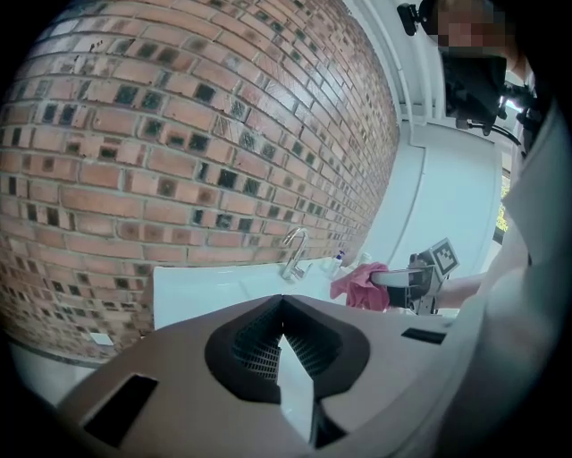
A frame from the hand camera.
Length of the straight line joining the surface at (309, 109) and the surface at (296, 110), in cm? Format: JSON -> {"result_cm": 6.7}
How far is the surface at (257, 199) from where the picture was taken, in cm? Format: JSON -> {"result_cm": 42.8}
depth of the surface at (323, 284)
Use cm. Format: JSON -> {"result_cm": 74.0}
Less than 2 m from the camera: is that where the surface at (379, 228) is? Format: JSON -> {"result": true}
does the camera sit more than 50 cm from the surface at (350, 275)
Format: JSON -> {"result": false}
